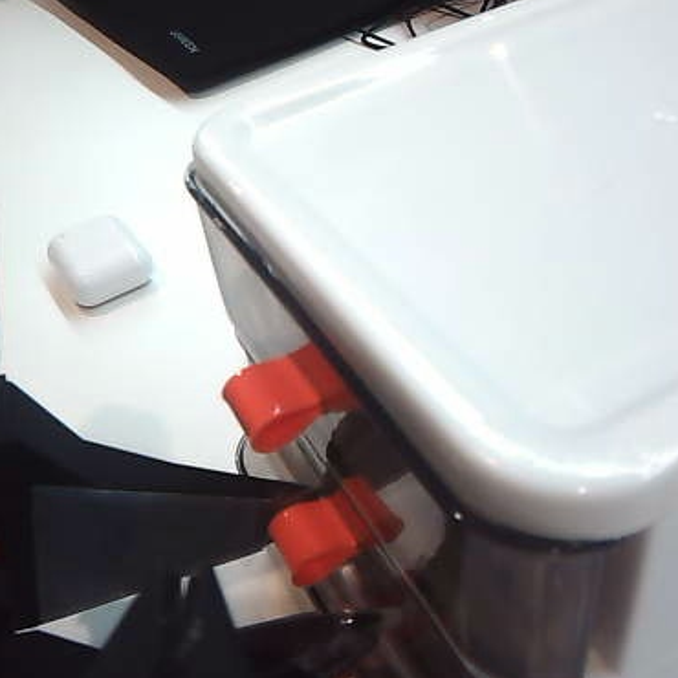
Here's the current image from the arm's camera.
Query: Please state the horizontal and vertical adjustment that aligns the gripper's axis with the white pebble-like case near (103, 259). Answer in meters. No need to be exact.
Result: left by 0.08 meters, down by 0.13 meters
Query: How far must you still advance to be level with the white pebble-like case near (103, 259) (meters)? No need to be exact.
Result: roughly 0.29 meters
